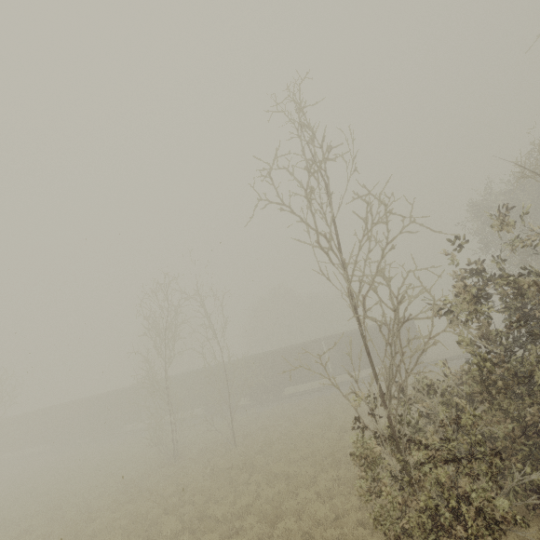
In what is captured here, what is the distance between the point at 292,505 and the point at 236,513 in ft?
7.42

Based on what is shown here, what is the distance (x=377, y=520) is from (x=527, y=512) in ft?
13.6

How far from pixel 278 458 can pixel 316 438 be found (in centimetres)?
267

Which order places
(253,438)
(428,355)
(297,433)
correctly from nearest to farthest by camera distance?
(297,433) < (253,438) < (428,355)

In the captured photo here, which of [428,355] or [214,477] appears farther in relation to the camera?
[428,355]

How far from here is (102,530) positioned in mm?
12642

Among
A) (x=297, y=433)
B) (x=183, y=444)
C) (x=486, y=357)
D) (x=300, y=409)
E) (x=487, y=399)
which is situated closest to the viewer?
(x=486, y=357)

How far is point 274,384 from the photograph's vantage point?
30.8m

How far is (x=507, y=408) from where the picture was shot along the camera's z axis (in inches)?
283

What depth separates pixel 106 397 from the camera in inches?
1368

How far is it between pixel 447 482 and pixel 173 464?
61.0 ft

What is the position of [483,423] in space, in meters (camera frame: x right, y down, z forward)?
(5.19, 3.71, 7.25)

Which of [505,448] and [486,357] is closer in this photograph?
[486,357]

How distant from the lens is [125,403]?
34056 mm

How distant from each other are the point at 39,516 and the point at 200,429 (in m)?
13.7

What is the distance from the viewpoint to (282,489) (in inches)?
467

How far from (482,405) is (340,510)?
5761mm

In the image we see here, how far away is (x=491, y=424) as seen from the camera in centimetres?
724

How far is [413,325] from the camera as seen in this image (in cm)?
2901

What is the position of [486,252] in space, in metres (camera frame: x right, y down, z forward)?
(16.07, -1.27, 21.68)

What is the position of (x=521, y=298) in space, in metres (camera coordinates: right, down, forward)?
(5.34, 0.60, 6.21)

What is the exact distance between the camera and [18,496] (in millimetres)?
20525

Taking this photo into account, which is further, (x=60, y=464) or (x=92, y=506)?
(x=60, y=464)
